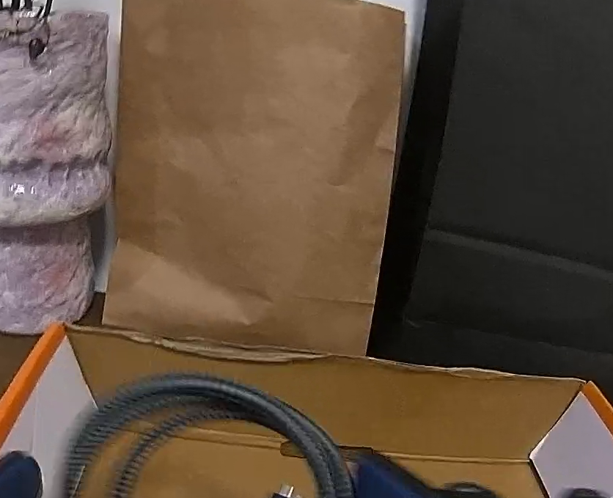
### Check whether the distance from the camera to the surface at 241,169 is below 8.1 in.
no

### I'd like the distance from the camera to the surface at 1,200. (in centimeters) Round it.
31 cm

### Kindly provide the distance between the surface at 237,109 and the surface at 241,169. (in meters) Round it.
0.04 m

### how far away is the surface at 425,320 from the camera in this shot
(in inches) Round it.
14 in

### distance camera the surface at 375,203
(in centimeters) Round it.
38 cm

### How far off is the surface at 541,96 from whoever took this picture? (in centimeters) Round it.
32 cm

